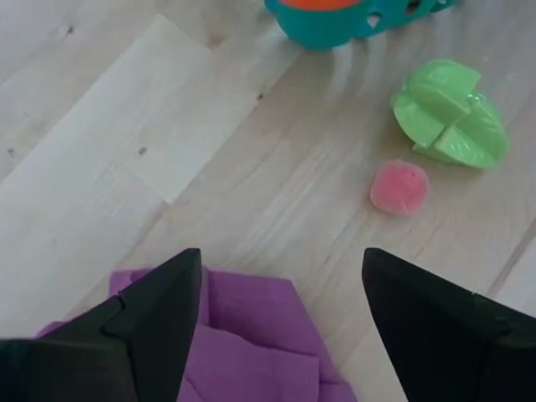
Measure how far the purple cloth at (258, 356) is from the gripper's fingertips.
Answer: 0.095 m
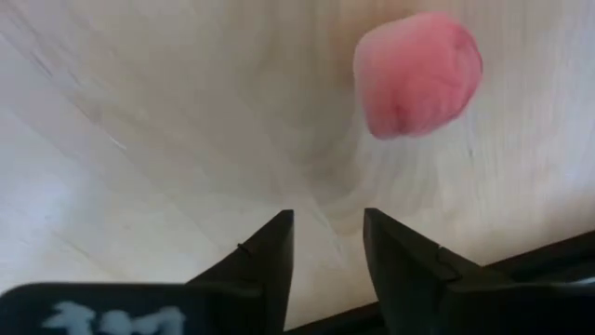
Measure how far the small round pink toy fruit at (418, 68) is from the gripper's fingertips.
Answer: 0.061 m
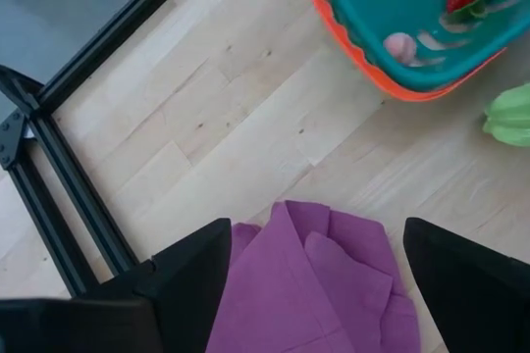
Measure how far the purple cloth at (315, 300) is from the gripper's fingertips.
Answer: 0.137 m
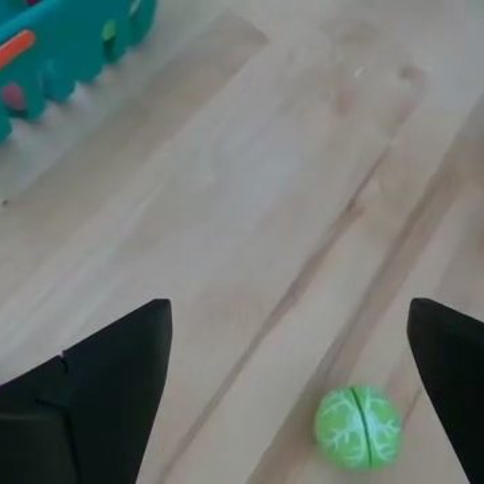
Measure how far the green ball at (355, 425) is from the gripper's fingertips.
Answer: 0.172 m
